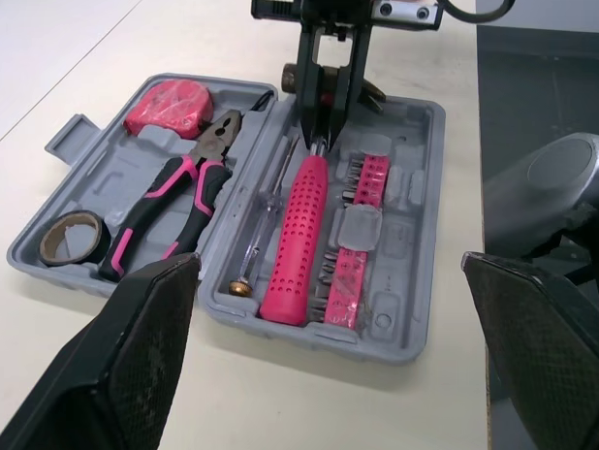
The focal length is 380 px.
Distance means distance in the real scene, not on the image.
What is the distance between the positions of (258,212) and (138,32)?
11.99 inches

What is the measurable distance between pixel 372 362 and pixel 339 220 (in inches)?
3.25

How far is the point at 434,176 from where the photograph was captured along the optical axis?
0.796ft

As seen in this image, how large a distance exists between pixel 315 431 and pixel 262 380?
3.5cm

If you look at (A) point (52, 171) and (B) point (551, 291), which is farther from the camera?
(A) point (52, 171)

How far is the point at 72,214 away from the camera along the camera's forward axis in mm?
247

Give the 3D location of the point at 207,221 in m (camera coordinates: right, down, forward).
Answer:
(-0.057, -0.002, 0.238)

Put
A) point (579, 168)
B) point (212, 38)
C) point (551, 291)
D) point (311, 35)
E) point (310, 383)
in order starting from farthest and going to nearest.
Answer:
point (212, 38) → point (579, 168) → point (311, 35) → point (310, 383) → point (551, 291)

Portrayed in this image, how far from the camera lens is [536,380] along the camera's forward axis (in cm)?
7.1

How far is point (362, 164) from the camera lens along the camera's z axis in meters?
0.256

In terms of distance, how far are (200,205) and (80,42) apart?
0.304 metres

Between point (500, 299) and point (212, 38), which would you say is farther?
point (212, 38)

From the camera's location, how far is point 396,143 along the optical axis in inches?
10.66

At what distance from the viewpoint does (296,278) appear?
0.199m

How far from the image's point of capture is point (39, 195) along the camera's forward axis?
271 mm

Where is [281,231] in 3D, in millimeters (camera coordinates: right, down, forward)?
(-10, 4, 220)

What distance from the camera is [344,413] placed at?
17.6cm

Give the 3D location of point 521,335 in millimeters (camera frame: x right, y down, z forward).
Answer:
(45, 22, 75)

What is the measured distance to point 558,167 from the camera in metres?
0.334

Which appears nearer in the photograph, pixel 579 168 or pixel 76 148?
pixel 76 148

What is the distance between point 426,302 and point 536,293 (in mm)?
127

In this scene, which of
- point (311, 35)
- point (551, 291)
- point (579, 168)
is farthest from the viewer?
point (579, 168)

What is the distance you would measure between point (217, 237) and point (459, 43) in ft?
0.983
